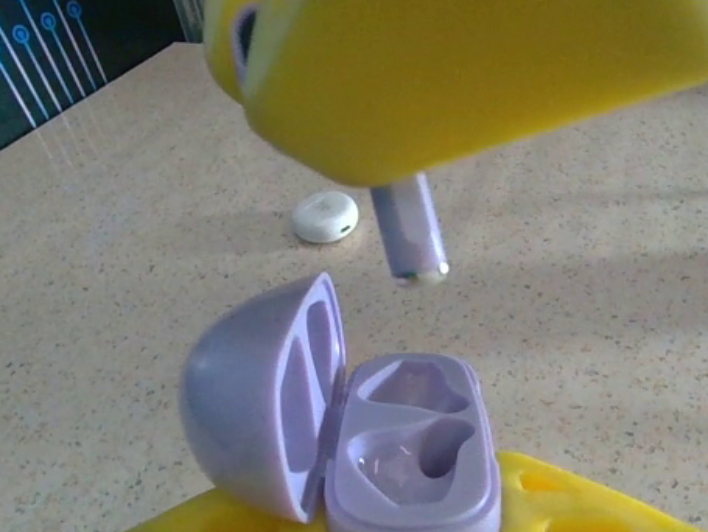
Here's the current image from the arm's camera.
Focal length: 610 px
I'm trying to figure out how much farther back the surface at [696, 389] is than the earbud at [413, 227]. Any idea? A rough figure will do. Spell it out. Twenty-four centimetres.
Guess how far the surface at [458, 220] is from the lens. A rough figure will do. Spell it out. Forty-five centimetres.
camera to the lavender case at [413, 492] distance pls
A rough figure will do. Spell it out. Seven centimetres.
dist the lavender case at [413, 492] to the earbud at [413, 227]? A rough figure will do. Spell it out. Three centimetres.
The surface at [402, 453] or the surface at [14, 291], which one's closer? The surface at [402, 453].
